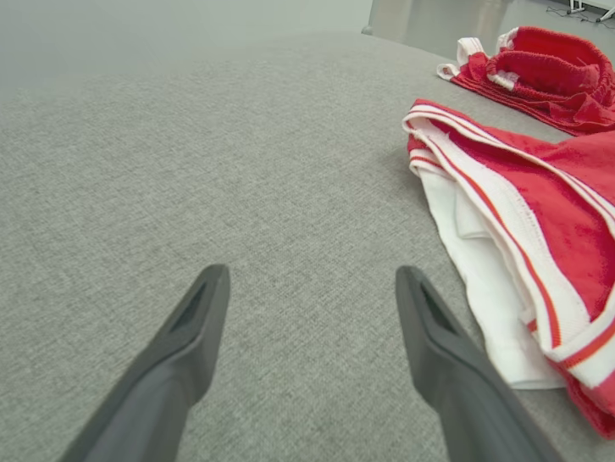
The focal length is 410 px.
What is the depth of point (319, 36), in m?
0.480
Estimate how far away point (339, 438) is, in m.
0.125
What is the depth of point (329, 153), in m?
0.246
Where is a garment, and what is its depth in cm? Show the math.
Location: (550, 76)
Edge pixels: (529, 114), (564, 34)
Size in the image = √((564 - 529)² + (114 - 34)²) = 87 px
Physical size ≈ 7.4 cm
Distance from the camera = focal length × physical size / size in the image = 410 × 7.4 / 87 = 34.9 cm
